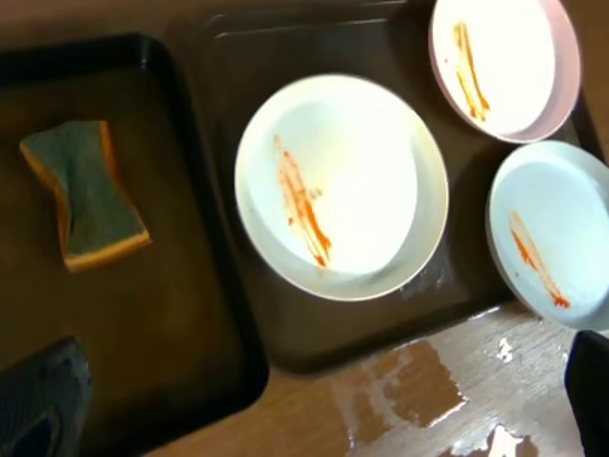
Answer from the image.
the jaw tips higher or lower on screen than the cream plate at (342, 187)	lower
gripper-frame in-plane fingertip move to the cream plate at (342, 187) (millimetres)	right 8 and down 109
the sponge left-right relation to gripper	left
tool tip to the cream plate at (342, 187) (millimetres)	322
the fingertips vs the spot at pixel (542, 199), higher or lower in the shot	lower
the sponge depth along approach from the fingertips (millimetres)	218
